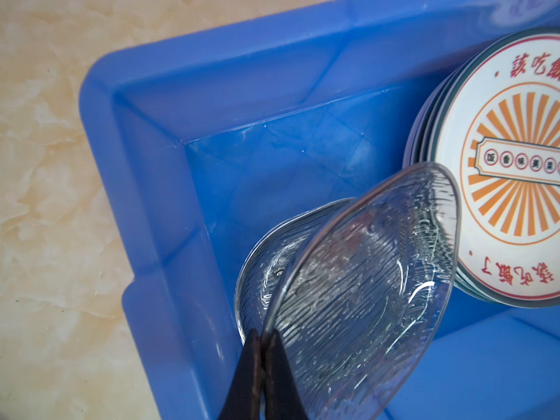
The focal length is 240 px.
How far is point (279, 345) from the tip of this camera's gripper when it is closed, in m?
0.015

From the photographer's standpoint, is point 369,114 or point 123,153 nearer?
point 123,153

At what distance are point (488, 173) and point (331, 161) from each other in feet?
0.363

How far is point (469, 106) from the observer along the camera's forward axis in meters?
0.174

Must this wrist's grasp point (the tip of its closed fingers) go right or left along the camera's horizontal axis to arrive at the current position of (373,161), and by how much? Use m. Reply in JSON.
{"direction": "right", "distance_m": 0.085}

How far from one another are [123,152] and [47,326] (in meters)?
0.179

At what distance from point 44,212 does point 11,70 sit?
3.76 inches

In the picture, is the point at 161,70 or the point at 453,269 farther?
the point at 453,269

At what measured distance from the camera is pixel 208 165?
0.574 ft

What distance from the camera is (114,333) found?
17.7 centimetres

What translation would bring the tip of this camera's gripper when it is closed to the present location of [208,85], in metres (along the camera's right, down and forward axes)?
(-0.024, -0.102, 0.008)

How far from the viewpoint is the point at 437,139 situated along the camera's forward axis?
0.167m

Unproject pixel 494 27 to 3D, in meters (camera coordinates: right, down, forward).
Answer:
(0.128, -0.103, 0.149)

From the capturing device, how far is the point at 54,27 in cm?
15.1

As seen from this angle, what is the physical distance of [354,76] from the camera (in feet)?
0.498

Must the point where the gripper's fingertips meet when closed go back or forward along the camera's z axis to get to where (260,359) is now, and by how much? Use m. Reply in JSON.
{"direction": "back", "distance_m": 0.018}

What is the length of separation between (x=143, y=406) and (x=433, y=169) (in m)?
0.276

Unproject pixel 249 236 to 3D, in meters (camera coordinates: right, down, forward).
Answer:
(-0.025, 0.019, 0.186)

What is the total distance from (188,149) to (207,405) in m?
0.146

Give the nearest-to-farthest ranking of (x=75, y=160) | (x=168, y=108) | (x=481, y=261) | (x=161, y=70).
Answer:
1. (x=161, y=70)
2. (x=168, y=108)
3. (x=75, y=160)
4. (x=481, y=261)

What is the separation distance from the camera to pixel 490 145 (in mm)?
182

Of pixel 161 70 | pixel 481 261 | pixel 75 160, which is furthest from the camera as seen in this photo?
pixel 481 261

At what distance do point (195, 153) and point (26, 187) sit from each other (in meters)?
0.124

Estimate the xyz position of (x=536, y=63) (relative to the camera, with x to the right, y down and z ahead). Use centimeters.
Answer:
(17.9, -9.7, 17.8)

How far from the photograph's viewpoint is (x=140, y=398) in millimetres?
186

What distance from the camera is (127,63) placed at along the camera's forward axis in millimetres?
79

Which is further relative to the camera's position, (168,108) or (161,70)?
(168,108)
